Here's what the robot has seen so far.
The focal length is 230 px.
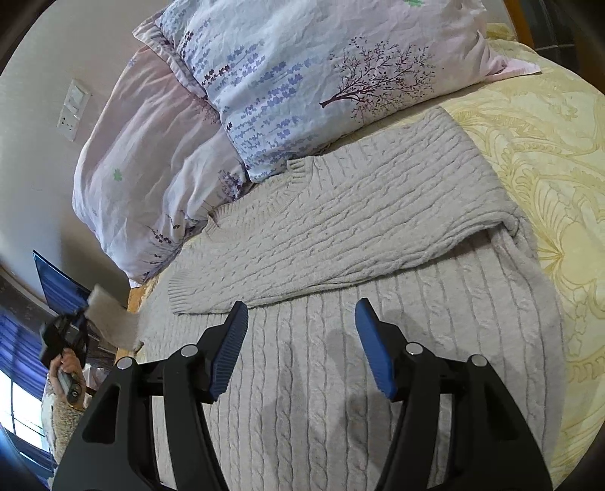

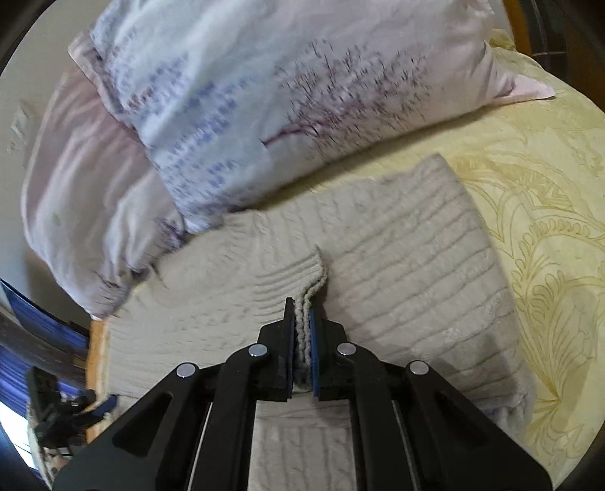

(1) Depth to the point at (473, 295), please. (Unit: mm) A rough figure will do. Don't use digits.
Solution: Seventy-nine millimetres
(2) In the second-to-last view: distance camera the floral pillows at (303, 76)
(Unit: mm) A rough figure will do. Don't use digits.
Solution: Two hundred two millimetres
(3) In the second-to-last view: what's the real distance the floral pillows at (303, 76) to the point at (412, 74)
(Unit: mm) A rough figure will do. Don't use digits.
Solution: One hundred nineteen millimetres
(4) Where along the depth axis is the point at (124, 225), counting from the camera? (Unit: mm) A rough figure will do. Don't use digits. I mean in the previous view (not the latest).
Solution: Three hundred sixty-four millimetres
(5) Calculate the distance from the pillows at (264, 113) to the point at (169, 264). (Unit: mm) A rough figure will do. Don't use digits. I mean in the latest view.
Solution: Two hundred thirty-three millimetres
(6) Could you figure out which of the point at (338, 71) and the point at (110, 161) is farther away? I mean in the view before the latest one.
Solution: The point at (110, 161)
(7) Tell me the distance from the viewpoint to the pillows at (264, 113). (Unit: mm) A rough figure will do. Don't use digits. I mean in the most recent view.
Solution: One hundred fifty millimetres
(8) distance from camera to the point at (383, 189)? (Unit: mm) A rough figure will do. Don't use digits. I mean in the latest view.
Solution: One hundred forty-three millimetres
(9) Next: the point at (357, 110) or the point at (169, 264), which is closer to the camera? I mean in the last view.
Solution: The point at (357, 110)
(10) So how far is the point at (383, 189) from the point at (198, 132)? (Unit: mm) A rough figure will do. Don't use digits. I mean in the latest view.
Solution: One hundred fifty-five millimetres
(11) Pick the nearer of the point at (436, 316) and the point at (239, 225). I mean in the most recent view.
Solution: The point at (436, 316)
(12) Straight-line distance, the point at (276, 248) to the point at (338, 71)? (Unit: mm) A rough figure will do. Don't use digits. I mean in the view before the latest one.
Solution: One hundred ninety-eight millimetres
